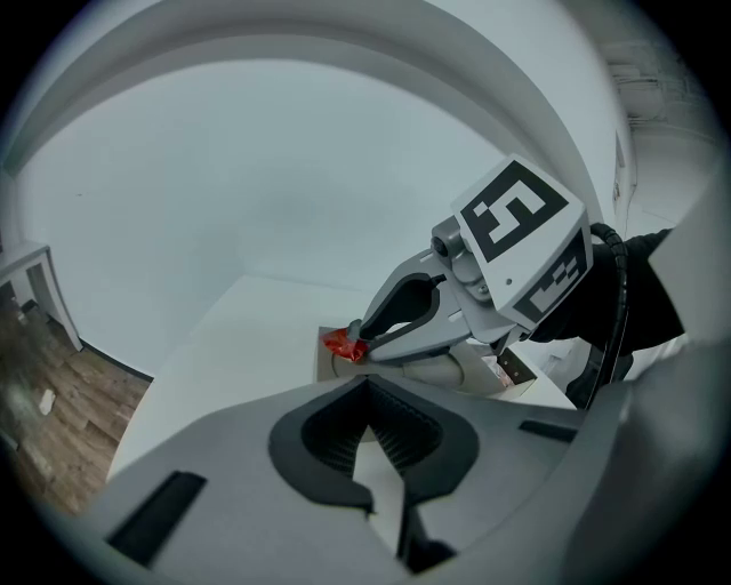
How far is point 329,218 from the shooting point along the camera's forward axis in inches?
15.51

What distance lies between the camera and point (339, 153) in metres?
0.33

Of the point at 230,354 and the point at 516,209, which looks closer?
the point at 516,209

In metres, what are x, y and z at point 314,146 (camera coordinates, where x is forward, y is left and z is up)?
(0.313, 0.114, 0.327)

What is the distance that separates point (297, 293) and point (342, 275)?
5.09 inches

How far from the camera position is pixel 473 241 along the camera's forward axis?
0.289 feet

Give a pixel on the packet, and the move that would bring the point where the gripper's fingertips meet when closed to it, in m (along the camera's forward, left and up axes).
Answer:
(339, 344), offset (0.052, 0.033, 0.002)

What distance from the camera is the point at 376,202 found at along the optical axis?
0.40 metres

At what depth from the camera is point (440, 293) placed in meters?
0.13

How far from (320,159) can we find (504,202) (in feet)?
1.31

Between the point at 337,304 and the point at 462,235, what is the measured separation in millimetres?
336

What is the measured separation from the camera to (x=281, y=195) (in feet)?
1.14

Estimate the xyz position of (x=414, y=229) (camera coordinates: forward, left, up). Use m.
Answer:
(0.443, -0.131, 0.170)

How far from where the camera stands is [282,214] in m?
0.37

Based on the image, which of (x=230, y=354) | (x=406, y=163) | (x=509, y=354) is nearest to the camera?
(x=230, y=354)

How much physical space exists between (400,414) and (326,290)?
39.9 centimetres

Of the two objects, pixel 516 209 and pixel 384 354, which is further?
pixel 384 354

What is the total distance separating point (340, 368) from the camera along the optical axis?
0.16m
